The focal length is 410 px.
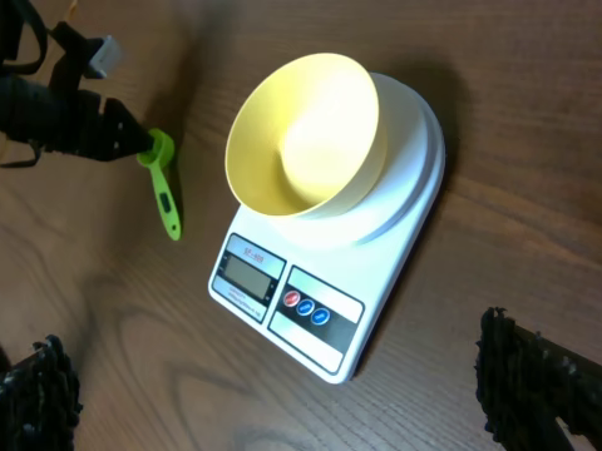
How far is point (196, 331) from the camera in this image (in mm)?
379

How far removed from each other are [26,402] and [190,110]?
1.483 ft

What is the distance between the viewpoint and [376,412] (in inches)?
10.93

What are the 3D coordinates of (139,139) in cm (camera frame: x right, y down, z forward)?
(-18.0, -9.6, 43.9)

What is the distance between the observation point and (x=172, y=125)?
494 mm

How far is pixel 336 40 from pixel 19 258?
22.92 inches

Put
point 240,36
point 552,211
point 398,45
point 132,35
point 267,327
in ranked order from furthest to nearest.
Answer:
point 132,35 > point 240,36 > point 398,45 > point 267,327 > point 552,211

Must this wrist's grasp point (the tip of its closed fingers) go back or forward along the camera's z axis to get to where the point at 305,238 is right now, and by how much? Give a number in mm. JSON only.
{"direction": "forward", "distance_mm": 209}

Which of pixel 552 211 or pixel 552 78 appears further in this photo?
pixel 552 78

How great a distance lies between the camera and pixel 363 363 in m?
0.292

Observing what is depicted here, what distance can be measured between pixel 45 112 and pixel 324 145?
26.7cm

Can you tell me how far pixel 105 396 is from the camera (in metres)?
0.418

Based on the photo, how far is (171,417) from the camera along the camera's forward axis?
14.36 inches

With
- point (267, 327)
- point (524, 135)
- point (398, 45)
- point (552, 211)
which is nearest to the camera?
point (552, 211)

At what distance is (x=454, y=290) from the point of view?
0.906 feet

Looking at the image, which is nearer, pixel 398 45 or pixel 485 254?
pixel 485 254

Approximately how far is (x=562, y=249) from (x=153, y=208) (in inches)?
15.45

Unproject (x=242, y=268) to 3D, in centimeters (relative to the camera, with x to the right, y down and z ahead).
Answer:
(-5.1, 3.7, 34.7)

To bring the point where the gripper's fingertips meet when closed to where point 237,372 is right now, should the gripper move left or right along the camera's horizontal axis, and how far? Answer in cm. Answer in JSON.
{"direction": "left", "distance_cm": 4.5}

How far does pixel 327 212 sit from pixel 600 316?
15.9 centimetres

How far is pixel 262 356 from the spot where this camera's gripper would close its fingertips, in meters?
0.252

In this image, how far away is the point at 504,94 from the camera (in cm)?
29.6

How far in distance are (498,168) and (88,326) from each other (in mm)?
458

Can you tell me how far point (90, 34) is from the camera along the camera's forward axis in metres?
0.715

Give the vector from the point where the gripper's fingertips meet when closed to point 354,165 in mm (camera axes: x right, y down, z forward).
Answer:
(45, -76, 194)

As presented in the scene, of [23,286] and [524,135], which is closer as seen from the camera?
[524,135]

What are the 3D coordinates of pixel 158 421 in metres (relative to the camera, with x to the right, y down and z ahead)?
(-0.134, 0.185, 0.371)
